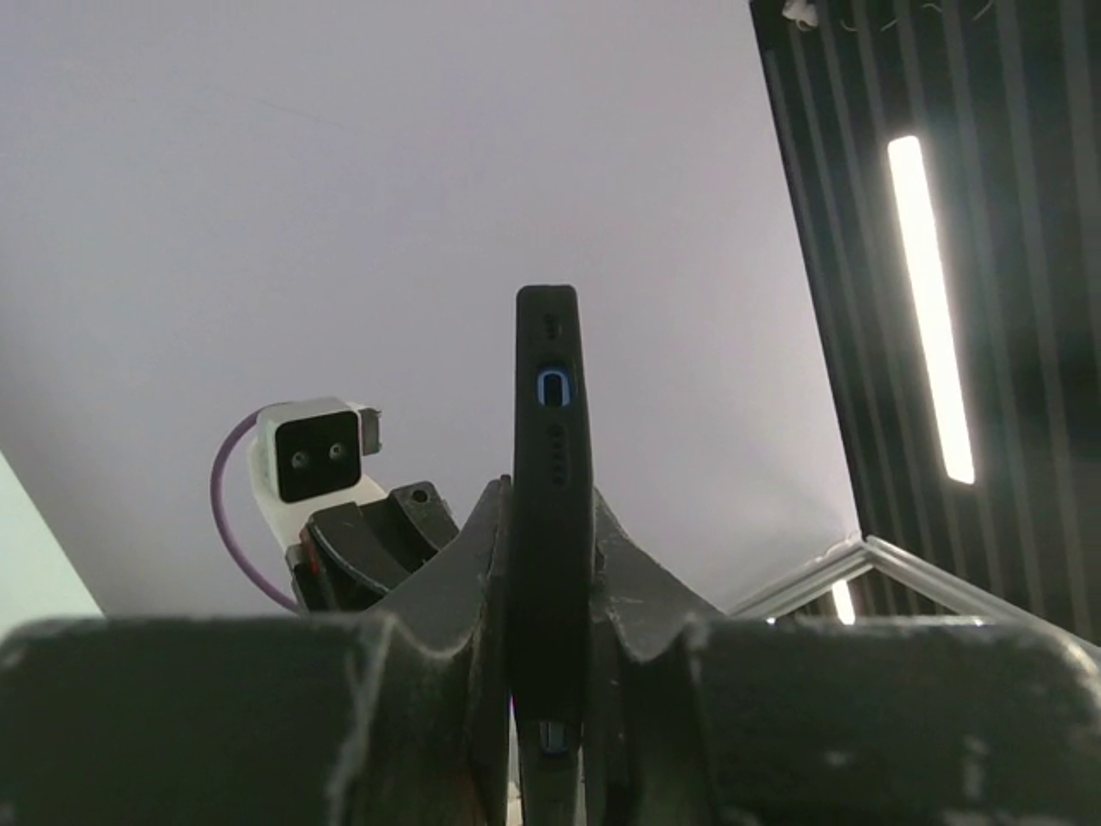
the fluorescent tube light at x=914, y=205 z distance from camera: 205.7 centimetres.
